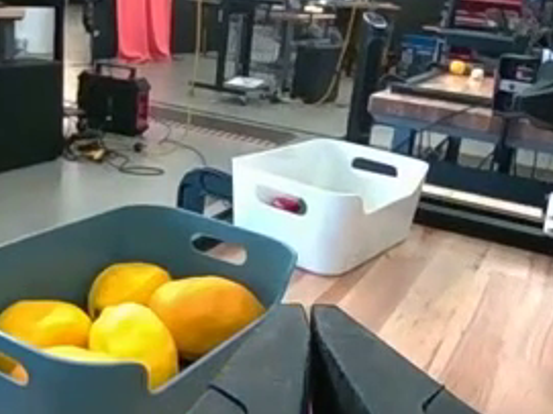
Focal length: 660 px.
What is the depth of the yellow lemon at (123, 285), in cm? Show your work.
Real size ≈ 5.3 cm
Edge pixels: (91, 293), (168, 274)
Size in pixels = √((168 - 91)² + (293 - 274)²) = 79 px
Distance = focal length · real size / size in pixels = 660 · 5.3 / 79 = 44.3 cm
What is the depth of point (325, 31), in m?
5.431
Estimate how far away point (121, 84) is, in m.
4.320
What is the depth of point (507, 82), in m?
0.620
